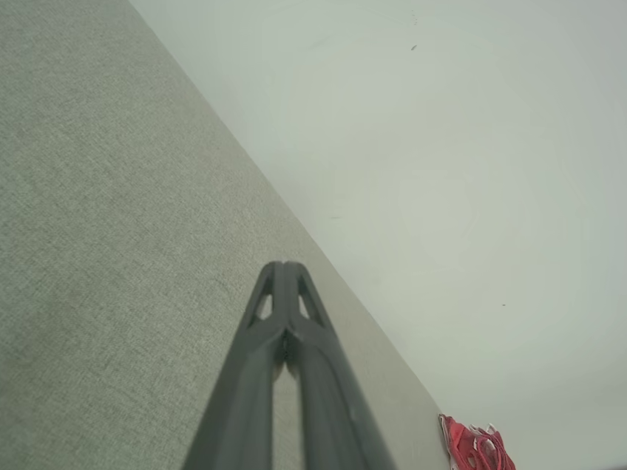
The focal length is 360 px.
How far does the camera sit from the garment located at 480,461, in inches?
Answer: Looks like 21.8 in.
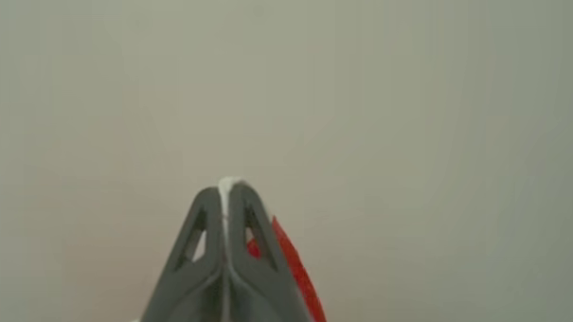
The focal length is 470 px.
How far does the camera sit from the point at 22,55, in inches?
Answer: Looks like 11.2 in.
